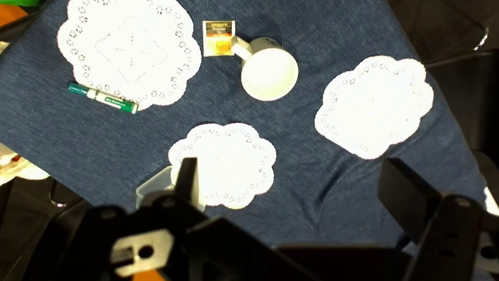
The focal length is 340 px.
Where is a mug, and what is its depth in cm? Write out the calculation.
Location: (269, 72)
Edge pixels: (241, 72), (292, 56)
Size in the image = sqrt((292 - 241)^2 + (72 - 56)^2) = 53 px
Physical size ≈ 9.0 cm
Depth = focal length * physical size / size in the image = 340 * 9.0 / 53 = 57.7 cm
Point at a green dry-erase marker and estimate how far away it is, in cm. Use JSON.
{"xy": [127, 105], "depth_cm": 66.8}
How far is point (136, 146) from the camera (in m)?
0.73
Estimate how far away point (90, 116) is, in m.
0.68
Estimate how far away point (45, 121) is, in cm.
68.1
